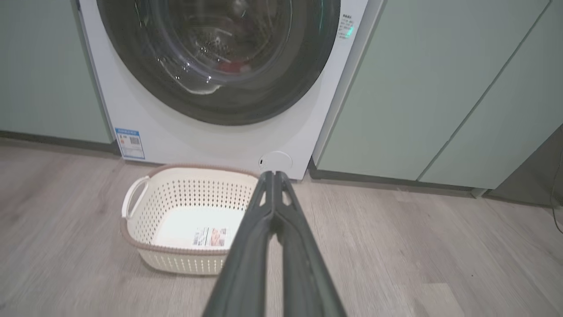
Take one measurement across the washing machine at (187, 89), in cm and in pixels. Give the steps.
Real span ≈ 60.5 cm
Endpoints: (100, 89), (334, 89)
Apparent span = 334 - 100 = 234 px
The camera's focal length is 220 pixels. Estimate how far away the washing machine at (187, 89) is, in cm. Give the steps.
Distance from the camera = focal length × real span / apparent span = 220 × 60.5 / 234 = 56.9 cm
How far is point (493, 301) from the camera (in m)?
0.568
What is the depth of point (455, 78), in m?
0.565
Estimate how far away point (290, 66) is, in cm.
48.9
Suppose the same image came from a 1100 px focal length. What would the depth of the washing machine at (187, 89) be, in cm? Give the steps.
Distance from the camera = focal length × real span / apparent span = 1100 × 60.5 / 234 = 284.4 cm
